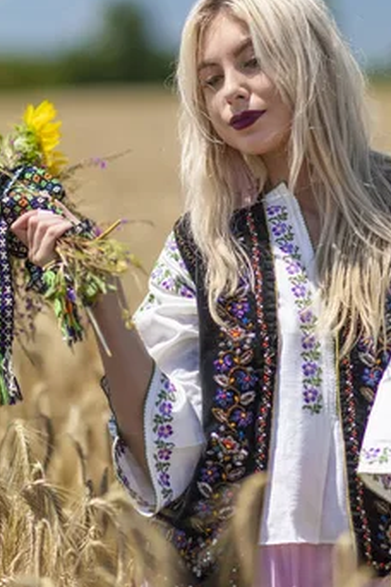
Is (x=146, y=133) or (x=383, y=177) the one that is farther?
(x=146, y=133)

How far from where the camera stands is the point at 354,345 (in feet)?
6.87

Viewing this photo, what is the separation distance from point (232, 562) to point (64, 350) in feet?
8.36

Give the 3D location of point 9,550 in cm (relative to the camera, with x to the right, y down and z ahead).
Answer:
(-35, 48, 224)

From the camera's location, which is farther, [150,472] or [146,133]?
[146,133]

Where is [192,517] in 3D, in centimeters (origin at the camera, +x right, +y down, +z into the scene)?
(0, 40, 213)

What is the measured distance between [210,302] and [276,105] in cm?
40

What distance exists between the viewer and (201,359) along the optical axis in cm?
219

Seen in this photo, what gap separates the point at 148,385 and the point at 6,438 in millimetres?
662

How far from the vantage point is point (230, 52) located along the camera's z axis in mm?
2215

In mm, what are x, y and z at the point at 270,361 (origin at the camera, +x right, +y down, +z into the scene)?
(135, 122, 2126)

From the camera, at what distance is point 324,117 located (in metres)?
2.23

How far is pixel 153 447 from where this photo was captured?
2118 millimetres

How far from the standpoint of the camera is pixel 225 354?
2147 millimetres

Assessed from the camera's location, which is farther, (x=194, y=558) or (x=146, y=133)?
(x=146, y=133)

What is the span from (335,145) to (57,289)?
62 centimetres

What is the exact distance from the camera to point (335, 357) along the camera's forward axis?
2.10m

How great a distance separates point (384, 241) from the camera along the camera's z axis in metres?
2.15

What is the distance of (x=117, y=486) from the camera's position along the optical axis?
2510 mm

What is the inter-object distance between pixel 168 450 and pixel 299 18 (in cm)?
84

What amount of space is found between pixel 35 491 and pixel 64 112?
28.1 m
